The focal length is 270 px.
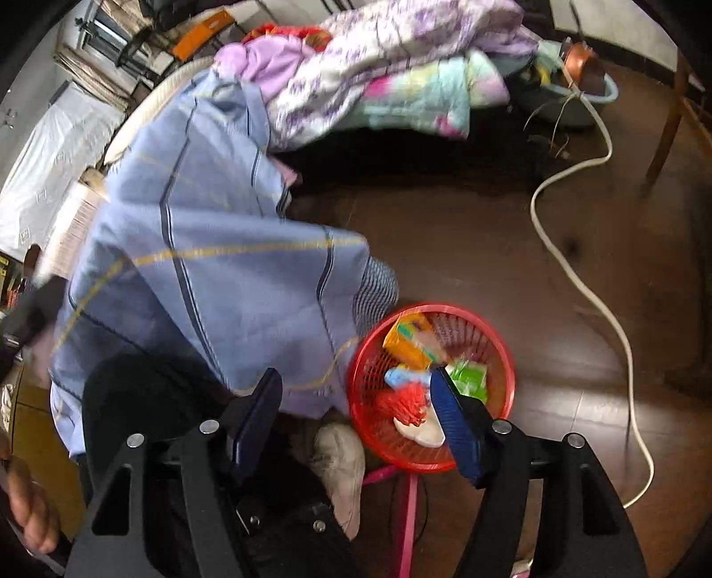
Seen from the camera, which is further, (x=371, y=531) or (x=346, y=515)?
(x=371, y=531)

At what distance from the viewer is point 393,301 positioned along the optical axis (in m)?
0.419

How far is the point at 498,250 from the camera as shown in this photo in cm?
49.0

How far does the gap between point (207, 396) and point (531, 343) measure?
49.1 centimetres

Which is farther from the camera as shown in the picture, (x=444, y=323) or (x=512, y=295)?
(x=512, y=295)

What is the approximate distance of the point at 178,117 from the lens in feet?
1.039

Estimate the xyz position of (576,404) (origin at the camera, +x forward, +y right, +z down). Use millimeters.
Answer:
(341, 385, 179)

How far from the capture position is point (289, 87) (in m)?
0.422

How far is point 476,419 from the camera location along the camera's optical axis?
0.081m

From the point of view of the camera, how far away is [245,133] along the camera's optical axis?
0.444m

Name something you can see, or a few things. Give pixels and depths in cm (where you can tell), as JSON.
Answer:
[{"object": "white shoe", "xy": [343, 467], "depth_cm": 42.3}, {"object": "red foam net", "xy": [403, 403]}, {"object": "blue bedsheet", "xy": [214, 249], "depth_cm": 20.2}, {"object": "red mesh basket", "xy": [499, 356]}, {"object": "white cable", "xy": [588, 293]}]

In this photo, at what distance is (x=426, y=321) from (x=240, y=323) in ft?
0.700

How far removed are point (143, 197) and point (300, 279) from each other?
181 mm

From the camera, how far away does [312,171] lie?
0.760 m

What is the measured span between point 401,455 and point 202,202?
37.8cm

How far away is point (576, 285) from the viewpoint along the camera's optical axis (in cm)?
39.9

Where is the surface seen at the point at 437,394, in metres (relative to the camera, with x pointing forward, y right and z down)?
(0.114, 0.035, 0.041)

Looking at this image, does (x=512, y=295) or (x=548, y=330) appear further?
(x=512, y=295)
